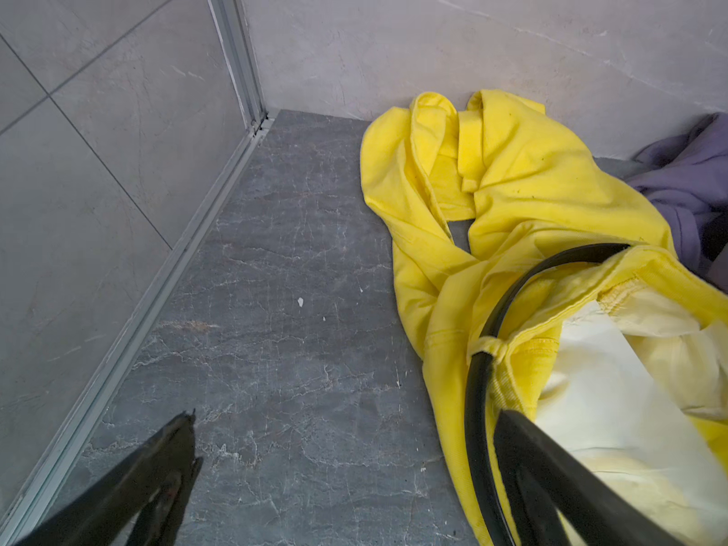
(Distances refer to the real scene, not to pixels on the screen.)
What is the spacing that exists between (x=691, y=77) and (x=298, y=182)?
1.718ft

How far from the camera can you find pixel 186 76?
39.0cm

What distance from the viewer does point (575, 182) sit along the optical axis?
1.293ft

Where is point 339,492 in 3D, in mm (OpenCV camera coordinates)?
(-22, 174, 266)

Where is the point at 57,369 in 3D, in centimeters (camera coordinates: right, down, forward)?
(-32.1, 9.5, 30.6)

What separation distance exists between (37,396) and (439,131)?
0.528 m

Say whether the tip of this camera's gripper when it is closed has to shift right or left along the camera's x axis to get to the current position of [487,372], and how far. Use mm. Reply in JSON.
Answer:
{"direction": "right", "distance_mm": 84}

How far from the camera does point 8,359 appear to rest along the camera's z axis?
261 mm

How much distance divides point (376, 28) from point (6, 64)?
401 millimetres

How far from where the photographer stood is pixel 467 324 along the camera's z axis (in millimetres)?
272

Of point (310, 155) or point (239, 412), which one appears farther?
point (310, 155)

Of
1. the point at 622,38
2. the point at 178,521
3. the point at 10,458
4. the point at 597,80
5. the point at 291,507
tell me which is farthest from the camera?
the point at 597,80

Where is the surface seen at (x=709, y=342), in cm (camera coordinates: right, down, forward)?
(27.8, 5.2, 26.4)

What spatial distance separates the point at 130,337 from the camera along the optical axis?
13.81 inches

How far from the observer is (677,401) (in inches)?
10.42

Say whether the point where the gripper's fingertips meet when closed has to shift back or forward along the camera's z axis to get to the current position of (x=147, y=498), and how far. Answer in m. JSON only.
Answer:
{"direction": "back", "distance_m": 0.027}

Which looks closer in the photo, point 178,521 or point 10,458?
point 178,521

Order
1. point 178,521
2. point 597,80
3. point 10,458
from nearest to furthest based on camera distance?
point 178,521 → point 10,458 → point 597,80

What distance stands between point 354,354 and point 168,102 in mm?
375

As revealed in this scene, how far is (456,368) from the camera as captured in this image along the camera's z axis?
0.844 ft

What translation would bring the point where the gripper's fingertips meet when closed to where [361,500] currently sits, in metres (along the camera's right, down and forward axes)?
(0.002, 0.132, 0.167)

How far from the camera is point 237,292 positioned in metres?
0.353

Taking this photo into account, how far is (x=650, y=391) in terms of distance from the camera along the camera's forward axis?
0.827 ft

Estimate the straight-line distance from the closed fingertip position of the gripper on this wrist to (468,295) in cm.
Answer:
22.2

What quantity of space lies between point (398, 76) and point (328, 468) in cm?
49.4

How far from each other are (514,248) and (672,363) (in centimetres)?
14.8

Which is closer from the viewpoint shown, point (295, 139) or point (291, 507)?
point (291, 507)
